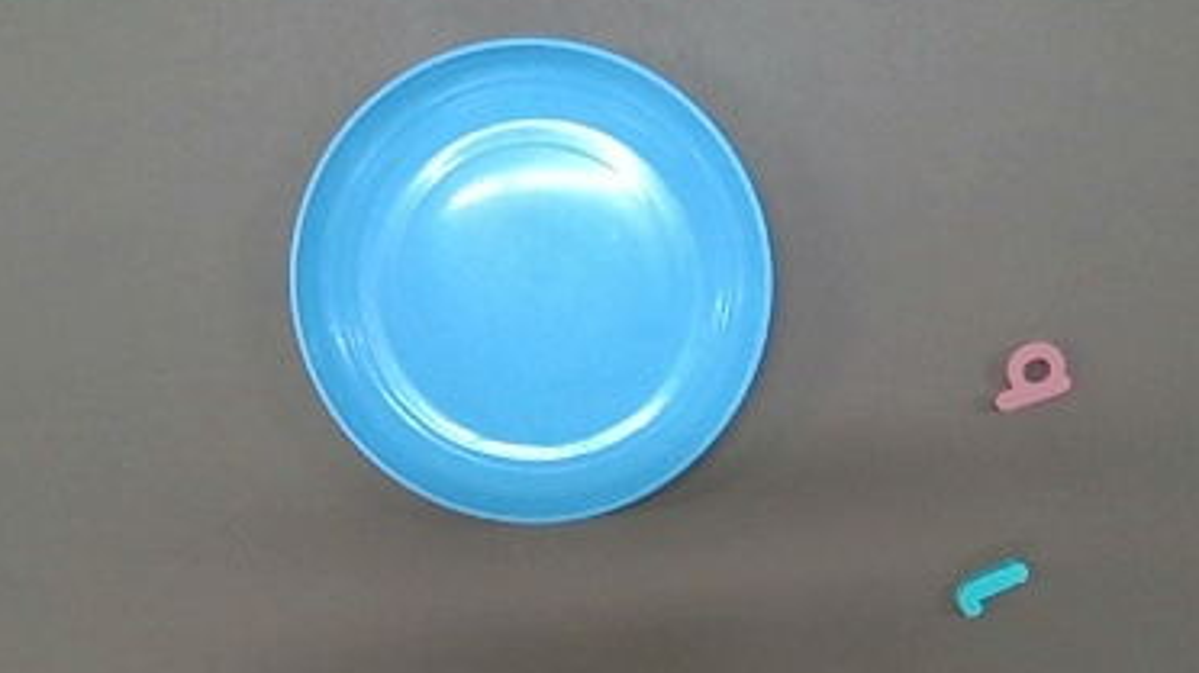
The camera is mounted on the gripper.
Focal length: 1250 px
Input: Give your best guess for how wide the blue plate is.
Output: The breadth of the blue plate is about 200 mm.
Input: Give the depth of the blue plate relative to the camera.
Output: Relative to the camera, the blue plate sits at a depth of 530 mm.
